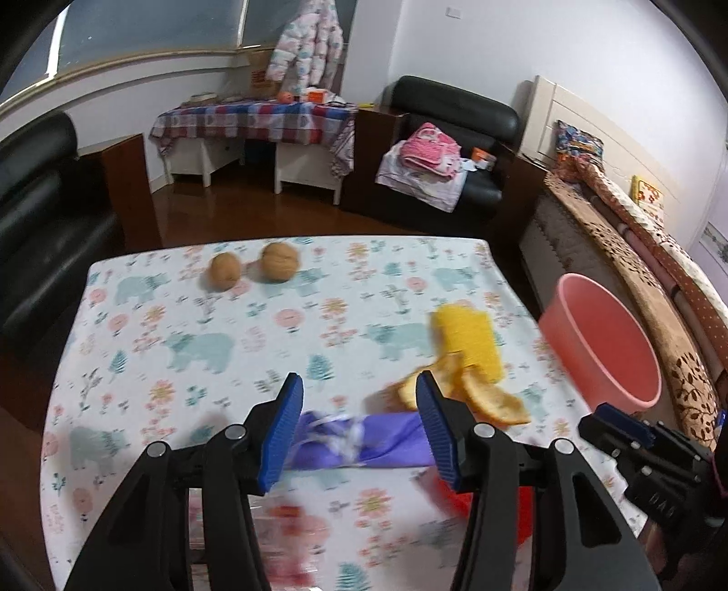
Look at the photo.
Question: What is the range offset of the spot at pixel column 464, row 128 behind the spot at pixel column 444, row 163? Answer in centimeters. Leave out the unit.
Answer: 26.9

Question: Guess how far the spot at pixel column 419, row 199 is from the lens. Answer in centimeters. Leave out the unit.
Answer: 116.7

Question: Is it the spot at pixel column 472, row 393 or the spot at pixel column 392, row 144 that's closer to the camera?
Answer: spot at pixel column 472, row 393

